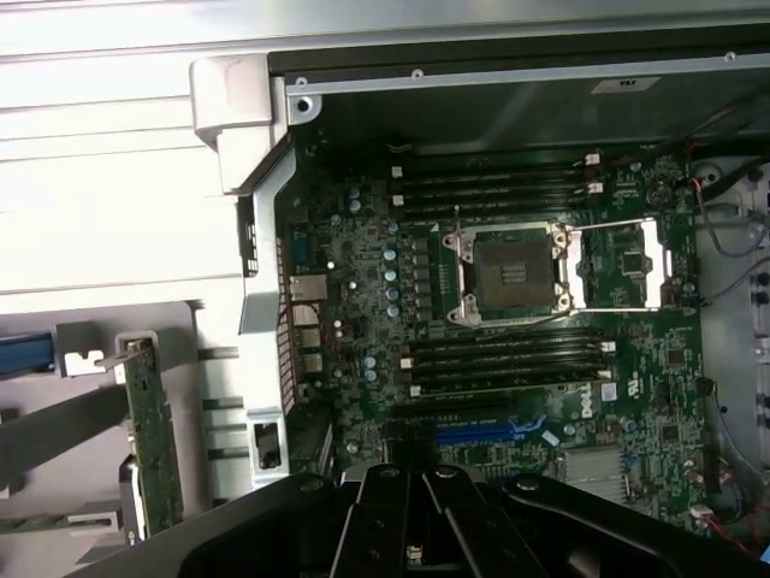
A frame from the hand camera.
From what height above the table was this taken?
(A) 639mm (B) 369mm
B
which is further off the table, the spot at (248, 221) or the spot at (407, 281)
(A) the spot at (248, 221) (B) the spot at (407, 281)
A
